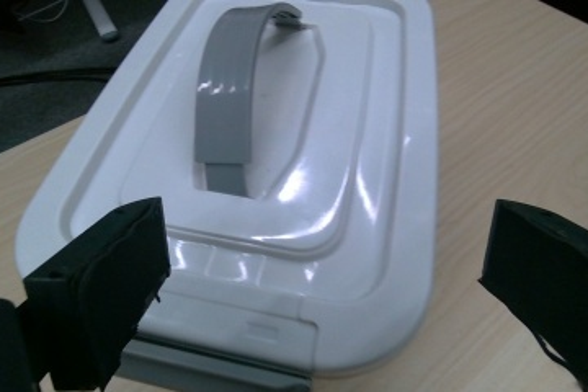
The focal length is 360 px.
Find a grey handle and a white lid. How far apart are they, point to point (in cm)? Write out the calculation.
Grey handle: at (229, 54), depth ≈ 15.6 cm
White lid: at (298, 286), depth ≈ 14.2 cm
Difference across the image ≈ 10.3 cm
Depth difference = 15.6 − 14.2 = 1.4 cm
Total distance = √(difference across the image² + depth difference²) = √(10.3² + 1.4²) = 10.4 cm
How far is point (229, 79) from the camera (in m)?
0.153
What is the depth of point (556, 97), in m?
0.359
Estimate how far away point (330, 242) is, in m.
0.147
